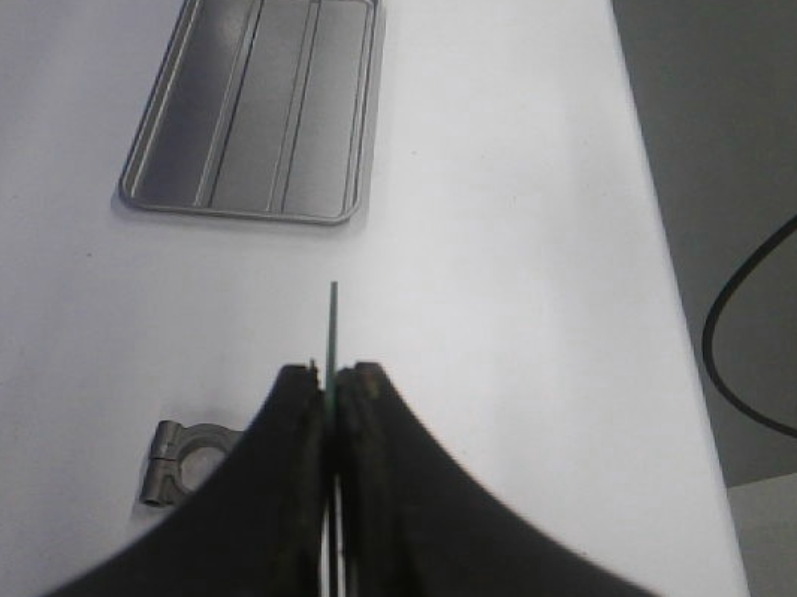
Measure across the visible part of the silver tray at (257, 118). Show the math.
Physical size ≈ 14.8 cm
Edge pixels: (153, 88), (372, 106)
Size in the image = √((372 − 153)² + (106 − 88)²) = 220 px
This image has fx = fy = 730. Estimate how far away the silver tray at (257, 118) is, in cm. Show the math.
Depth = focal length × physical size / size in the image = 730 × 14.8 / 220 = 49.1 cm
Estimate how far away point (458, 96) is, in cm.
50.4
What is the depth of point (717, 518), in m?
0.34
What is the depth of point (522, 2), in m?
0.57
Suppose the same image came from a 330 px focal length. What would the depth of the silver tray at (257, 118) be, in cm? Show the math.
Depth = focal length × physical size / size in the image = 330 × 14.8 / 220 = 22.2 cm
